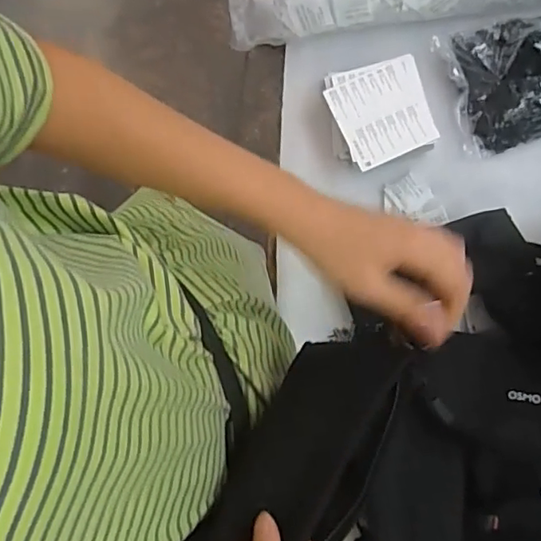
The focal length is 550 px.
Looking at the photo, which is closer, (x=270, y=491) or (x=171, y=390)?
(x=171, y=390)

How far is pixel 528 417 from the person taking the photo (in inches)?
18.02

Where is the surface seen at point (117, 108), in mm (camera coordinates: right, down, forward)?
(-94, -103, 354)

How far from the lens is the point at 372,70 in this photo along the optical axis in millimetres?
565

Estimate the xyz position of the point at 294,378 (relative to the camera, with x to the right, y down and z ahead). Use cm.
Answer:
(1.9, 7.6, 39.9)

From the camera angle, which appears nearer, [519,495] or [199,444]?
[199,444]

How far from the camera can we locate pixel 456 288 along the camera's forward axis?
34.5 cm

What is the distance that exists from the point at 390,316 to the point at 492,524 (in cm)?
26.2

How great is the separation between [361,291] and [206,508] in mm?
157

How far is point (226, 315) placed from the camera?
1.334 feet

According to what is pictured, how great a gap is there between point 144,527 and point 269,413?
11.8cm

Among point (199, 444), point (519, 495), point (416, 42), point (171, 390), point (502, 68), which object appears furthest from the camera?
point (416, 42)

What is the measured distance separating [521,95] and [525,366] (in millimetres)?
276

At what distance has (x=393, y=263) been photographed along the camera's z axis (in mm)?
342

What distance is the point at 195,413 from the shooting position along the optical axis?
0.32m

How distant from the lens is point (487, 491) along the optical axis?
49.6 centimetres

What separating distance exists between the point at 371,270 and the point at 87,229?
7.12 inches

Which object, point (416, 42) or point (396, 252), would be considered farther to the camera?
point (416, 42)

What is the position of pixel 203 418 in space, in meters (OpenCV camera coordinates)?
(-0.036, 0.083, 0.329)

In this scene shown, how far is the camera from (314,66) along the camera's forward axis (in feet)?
2.05

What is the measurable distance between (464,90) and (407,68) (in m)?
0.07

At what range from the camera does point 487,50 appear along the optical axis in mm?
542

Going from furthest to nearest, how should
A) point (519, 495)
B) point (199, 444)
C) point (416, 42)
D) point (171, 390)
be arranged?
1. point (416, 42)
2. point (519, 495)
3. point (199, 444)
4. point (171, 390)
